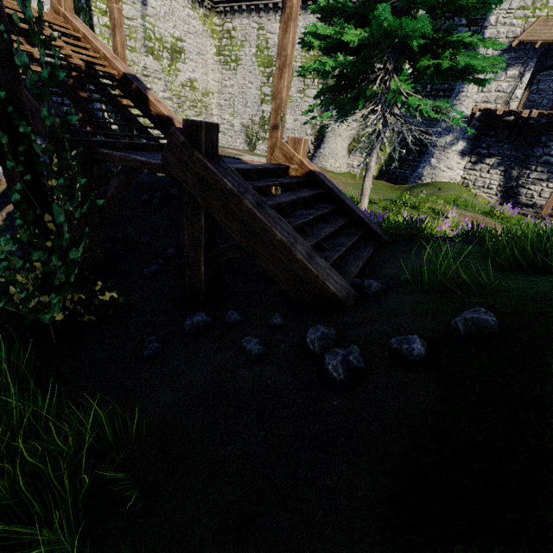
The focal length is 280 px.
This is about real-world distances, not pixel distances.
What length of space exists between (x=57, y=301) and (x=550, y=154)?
27183 millimetres

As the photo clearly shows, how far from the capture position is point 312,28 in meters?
6.93

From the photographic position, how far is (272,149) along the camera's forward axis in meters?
7.51

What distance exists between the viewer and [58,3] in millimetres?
7648

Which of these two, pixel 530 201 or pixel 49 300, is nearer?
pixel 49 300

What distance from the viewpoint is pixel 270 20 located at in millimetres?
26547

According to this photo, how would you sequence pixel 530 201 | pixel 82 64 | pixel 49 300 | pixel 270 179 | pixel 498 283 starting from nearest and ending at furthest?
1. pixel 498 283
2. pixel 49 300
3. pixel 270 179
4. pixel 82 64
5. pixel 530 201

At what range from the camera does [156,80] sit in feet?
54.2

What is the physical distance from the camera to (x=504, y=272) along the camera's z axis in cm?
310

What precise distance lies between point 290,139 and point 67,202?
14.0ft

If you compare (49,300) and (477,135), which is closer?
(49,300)

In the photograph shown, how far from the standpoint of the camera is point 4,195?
9.03 m

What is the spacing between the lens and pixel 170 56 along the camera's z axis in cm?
2625

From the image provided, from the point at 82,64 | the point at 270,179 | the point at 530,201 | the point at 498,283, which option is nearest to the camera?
the point at 498,283

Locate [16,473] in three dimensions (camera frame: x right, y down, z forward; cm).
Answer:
(-164, 125, 175)

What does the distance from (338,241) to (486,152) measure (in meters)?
22.7

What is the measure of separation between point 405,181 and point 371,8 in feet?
66.8

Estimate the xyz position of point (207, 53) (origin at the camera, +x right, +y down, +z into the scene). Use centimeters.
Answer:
(-739, -2402, 2973)

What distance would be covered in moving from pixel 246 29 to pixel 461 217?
2947 cm

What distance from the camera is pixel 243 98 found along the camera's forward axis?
99.8 ft

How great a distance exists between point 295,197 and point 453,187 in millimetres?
19172

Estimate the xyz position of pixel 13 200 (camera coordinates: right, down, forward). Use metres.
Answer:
(-2.65, -0.76, 2.78)

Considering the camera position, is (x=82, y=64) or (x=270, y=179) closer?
(x=270, y=179)
